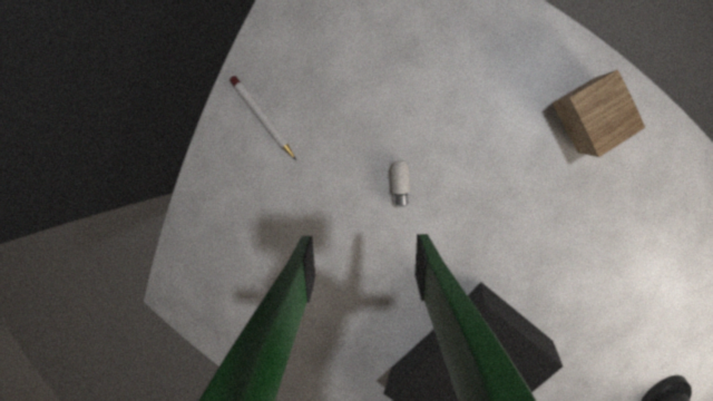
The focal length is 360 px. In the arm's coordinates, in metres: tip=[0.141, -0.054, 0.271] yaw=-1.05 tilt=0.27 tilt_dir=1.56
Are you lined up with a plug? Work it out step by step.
Plug: pixel (400, 183)
Where the gripper would land: (413, 184)
Offset right in the picture ≈ -0.012 m
Offset up in the picture ≈ 0.003 m
Picture right, in the arm's axes = (cos(yaw), sin(yaw)) = (cos(-1.05), sin(-1.05)) = (0.498, -0.867)
Picture up, in the arm's axes = (-sin(yaw), cos(yaw)) = (0.867, 0.498)
Move = offset right · picture right + offset up · picture up = -0.012 · (0.498, -0.867) + 0.003 · (0.867, 0.498) = (-0.003, 0.012) m
Goal = tip + move = (0.141, -0.054) + (-0.003, 0.012) = (0.138, -0.042) m
Length of the move = √((-0.003)² + 0.012²) = 0.012 m
Lined up (within 0.02 m)? 0.012 < 0.02, so yes
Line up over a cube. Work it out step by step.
Cube: pixel (599, 115)
Where the gripper would land: (413, 184)
Offset right in the picture ≈ 0.173 m
Offset up in the picture ≈ 0.074 m
Picture right, in the arm's axes = (cos(yaw), sin(yaw)) = (cos(-1.05), sin(-1.05)) = (0.498, -0.867)
Picture up, in the arm's axes = (-sin(yaw), cos(yaw)) = (0.867, 0.498)
Move = offset right · picture right + offset up · picture up = 0.173 · (0.498, -0.867) + 0.074 · (0.867, 0.498) = (0.150, -0.113) m
Goal = tip + move = (0.141, -0.054) + (0.150, -0.113) = (0.291, -0.167) m
Length of the move = √(0.150² + (-0.113)²) = 0.188 m
Lined up before moving (within 0.02 m)? 0.188 ≥ 0.02, so no
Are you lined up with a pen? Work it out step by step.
Pen: pixel (261, 115)
Where the gripper would land: (413, 184)
Offset right in the picture ≈ -0.168 m
Offset up in the picture ≈ 0.077 m
Picture right, in the arm's axes = (cos(yaw), sin(yaw)) = (cos(-1.05), sin(-1.05)) = (0.498, -0.867)
Picture up, in the arm's axes = (-sin(yaw), cos(yaw)) = (0.867, 0.498)
Move = offset right · picture right + offset up · picture up = -0.168 · (0.498, -0.867) + 0.077 · (0.867, 0.498) = (-0.017, 0.184) m
Goal = tip + move = (0.141, -0.054) + (-0.017, 0.184) = (0.124, 0.130) m
Length of the move = √((-0.017)² + 0.184²) = 0.185 m
Lined up (within 0.02 m)? 0.185 ≥ 0.02, so no
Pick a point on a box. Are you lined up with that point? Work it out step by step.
Box: pixel (513, 331)
Where the gripper would land: (413, 184)
Offset right in the picture ≈ 0.110 m
Offset up in the picture ≈ -0.134 m
Picture right, in the arm's axes = (cos(yaw), sin(yaw)) = (cos(-1.05), sin(-1.05)) = (0.498, -0.867)
Picture up, in the arm's axes = (-sin(yaw), cos(yaw)) = (0.867, 0.498)
Move = offset right · picture right + offset up · picture up = 0.110 · (0.498, -0.867) + (-0.134) · (0.867, 0.498) = (-0.061, -0.162) m
Goal = tip + move = (0.141, -0.054) + (-0.061, -0.162) = (0.080, -0.216) m
Length of the move = √((-0.061)² + (-0.162)²) = 0.173 m
Lined up (within 0.02 m)? 0.173 ≥ 0.02, so no
